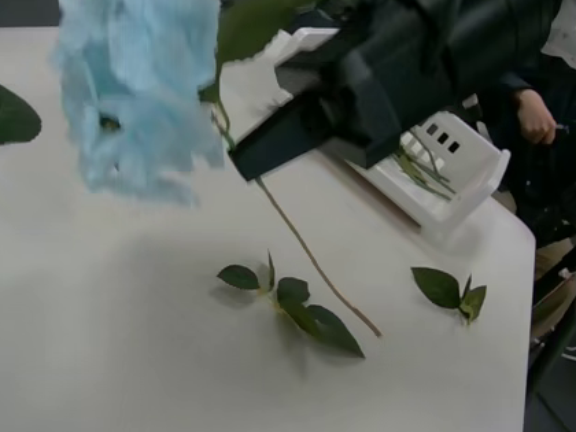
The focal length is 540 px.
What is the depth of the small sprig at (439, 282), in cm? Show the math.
Real size ≈ 10.1 cm
Edge pixels: (414, 267), (481, 307)
Size in the image = √((481 - 414)² + (307 - 267)²) = 78 px
Depth = focal length · real size / size in the image = 540 · 10.1 / 78 = 69.9 cm
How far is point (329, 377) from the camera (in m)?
0.475
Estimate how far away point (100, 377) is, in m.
0.360
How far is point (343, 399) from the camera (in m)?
0.465
